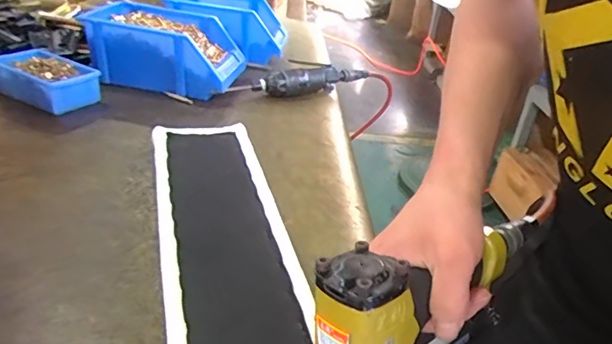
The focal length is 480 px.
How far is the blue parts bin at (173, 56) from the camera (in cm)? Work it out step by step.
Edge pixels: (84, 34), (246, 64)
Real size: about 30.2 cm
Apparent size = sqrt((246 - 84)^2 + (64 - 34)^2) = 165 px
Depth = focal length * real size / apparent size = 480 * 30.2 / 165 = 87.9 cm
